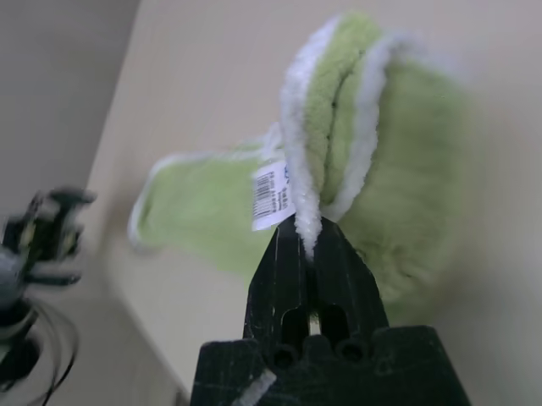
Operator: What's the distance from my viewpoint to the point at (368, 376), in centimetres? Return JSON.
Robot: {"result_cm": 6.0}
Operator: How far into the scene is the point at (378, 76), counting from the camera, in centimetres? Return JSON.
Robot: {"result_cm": 14.0}
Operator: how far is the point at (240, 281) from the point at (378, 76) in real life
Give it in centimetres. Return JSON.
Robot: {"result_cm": 18.6}
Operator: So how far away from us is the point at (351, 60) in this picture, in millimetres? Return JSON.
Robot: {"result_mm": 144}
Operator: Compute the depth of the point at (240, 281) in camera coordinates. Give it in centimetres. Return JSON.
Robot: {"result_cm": 26.9}
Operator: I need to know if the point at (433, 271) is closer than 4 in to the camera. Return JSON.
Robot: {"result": false}
